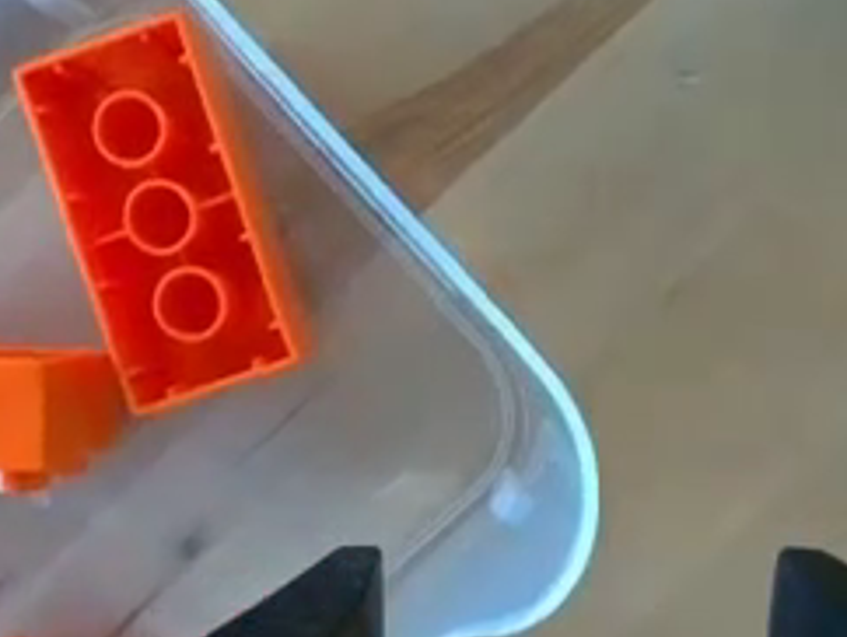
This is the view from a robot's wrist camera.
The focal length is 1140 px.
**Question:** Quick question, how long is the orange rectangular plastic brick at 162,211, in cm?
**Answer:** 6.4

**Question:** The orange rectangular plastic brick at 162,211 width, in cm?
**Answer:** 3.2

**Question:** What is the depth value of the orange rectangular plastic brick at 162,211, in cm?
**Answer:** 20.2

